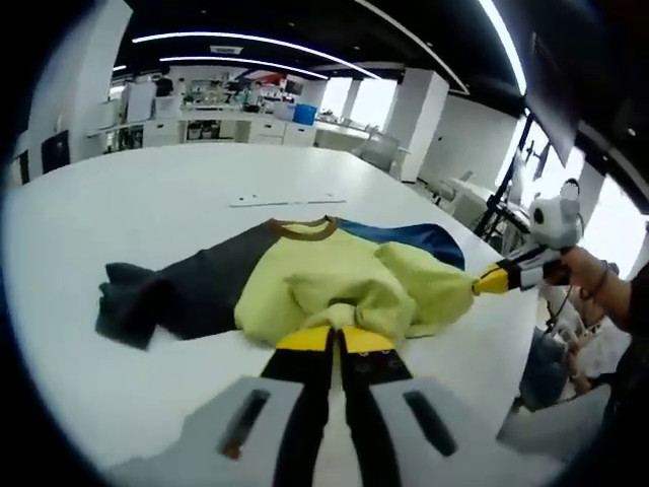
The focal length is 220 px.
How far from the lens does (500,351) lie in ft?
0.803

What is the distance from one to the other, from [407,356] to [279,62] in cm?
721.1

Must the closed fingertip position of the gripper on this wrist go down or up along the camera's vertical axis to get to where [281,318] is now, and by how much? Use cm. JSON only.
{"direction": "down", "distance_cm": 3.3}

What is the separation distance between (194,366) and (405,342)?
0.245 meters

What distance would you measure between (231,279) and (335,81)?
7503mm

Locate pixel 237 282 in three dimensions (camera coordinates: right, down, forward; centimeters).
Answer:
(-12.0, 5.5, 24.4)

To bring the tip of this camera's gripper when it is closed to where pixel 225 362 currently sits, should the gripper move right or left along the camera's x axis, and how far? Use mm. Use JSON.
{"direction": "left", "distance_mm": 104}

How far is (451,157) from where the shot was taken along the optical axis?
431.8 centimetres

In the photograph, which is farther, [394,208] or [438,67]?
[438,67]

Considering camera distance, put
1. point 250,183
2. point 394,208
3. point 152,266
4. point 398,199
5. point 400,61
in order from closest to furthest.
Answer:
1. point 152,266
2. point 250,183
3. point 394,208
4. point 398,199
5. point 400,61

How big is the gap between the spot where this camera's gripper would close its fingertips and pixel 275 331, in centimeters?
10.5

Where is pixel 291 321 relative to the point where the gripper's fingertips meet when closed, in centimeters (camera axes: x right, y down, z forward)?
(-4.2, 3.8, 8.8)

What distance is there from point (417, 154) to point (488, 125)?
2.017 meters

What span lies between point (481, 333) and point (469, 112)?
554.2 cm

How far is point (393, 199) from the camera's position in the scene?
68.3 centimetres

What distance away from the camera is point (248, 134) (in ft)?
6.513

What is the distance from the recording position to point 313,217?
44.2cm

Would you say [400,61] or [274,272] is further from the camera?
[400,61]

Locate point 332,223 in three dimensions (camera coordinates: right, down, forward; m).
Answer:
(-0.004, -0.028, 0.422)

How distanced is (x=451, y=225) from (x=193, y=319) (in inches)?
29.33

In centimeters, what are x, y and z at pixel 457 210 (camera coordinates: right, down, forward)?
(144.2, -32.1, 218.9)

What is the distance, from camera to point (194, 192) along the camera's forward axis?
0.401 metres

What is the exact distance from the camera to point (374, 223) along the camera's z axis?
49.2 centimetres

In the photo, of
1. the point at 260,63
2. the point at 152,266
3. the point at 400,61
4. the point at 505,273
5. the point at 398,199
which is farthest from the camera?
the point at 260,63

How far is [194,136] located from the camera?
3.460 m

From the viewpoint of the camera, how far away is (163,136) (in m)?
1.397

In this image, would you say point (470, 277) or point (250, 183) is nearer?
point (470, 277)
